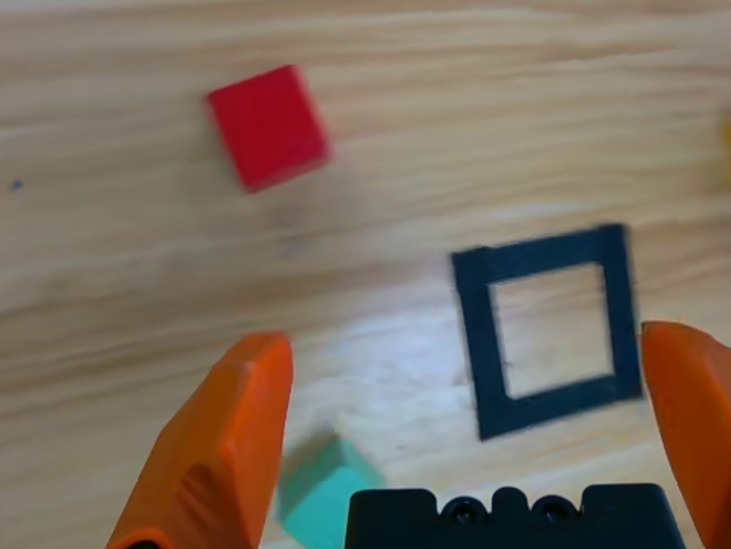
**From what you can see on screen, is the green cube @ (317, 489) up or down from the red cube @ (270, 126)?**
down

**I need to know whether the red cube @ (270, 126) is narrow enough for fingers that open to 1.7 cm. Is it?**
No

